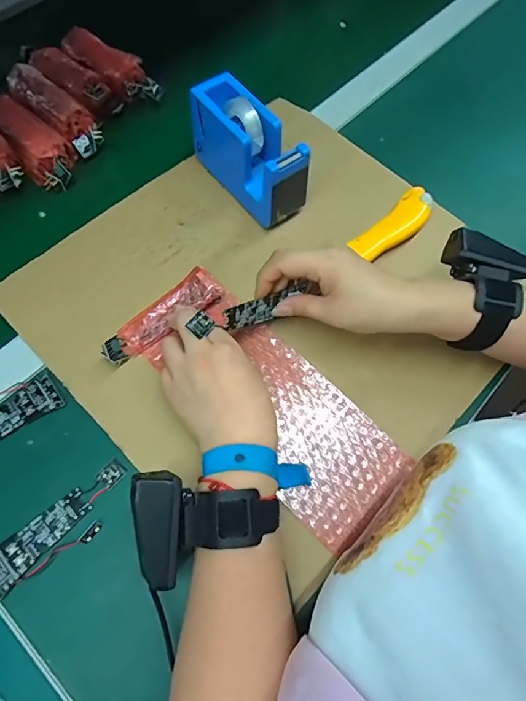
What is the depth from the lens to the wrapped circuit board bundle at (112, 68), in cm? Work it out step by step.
Edge pixels: (71, 28), (158, 100)
Physical size across the line of sight ≈ 13.1 cm
Apparent size = sqrt((158 - 71)^2 + (100 - 28)^2) = 113 px
Focal length ≈ 430 px
Distance from the camera = focal length * physical size / apparent size = 430 * 13.1 / 113 = 49.8 cm
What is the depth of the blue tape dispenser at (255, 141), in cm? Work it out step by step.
Edge pixels: (190, 89), (304, 206)
Physical size across the line of sight ≈ 15.9 cm
Apparent size = sqrt((304 - 190)^2 + (206 - 89)^2) = 163 px
Distance from the camera = focal length * physical size / apparent size = 430 * 15.9 / 163 = 41.9 cm
